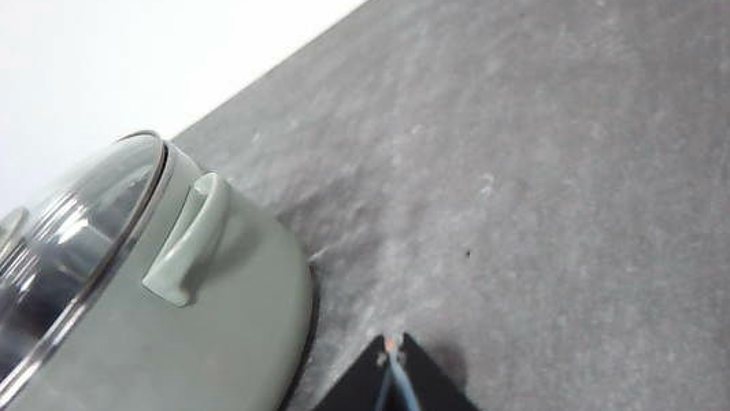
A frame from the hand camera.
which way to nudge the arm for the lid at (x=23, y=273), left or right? left
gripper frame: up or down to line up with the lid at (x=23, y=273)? down
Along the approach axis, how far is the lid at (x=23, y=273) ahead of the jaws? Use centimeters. 22.8 cm
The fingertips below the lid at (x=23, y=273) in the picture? yes
